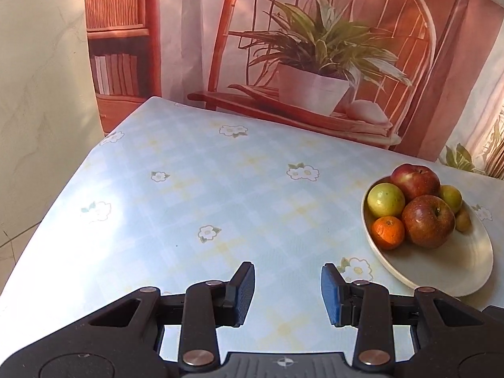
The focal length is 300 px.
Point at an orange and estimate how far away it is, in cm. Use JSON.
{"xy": [388, 232], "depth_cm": 31.9}
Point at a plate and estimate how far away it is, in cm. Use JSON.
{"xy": [457, 268], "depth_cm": 32.9}
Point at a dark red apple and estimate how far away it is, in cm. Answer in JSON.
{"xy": [428, 219], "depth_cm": 30.8}
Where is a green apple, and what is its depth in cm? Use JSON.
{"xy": [386, 199], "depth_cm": 34.0}
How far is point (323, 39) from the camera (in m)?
0.486
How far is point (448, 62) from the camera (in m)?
0.474
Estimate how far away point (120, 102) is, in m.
0.610
